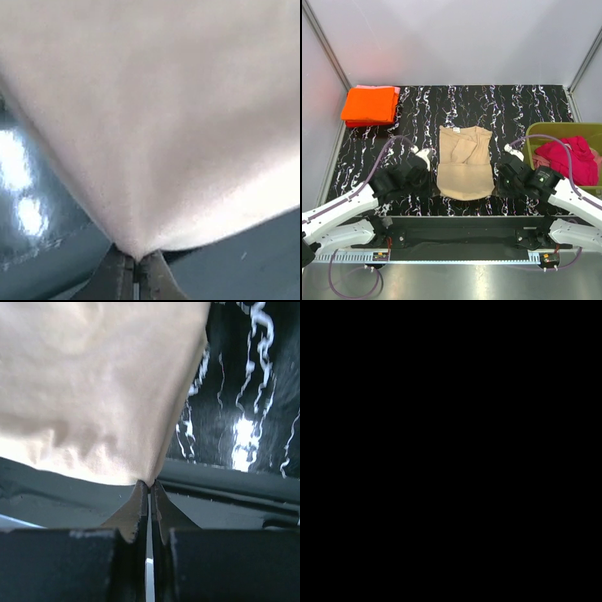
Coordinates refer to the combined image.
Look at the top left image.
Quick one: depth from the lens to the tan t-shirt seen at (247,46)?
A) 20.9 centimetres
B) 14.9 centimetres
A
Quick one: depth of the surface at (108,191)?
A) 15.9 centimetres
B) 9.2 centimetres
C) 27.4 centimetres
A
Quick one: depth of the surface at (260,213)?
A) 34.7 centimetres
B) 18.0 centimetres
B
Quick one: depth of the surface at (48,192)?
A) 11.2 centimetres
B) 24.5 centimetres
B
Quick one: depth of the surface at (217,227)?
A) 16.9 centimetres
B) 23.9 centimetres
A
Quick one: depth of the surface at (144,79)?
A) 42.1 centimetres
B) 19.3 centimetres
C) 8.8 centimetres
B
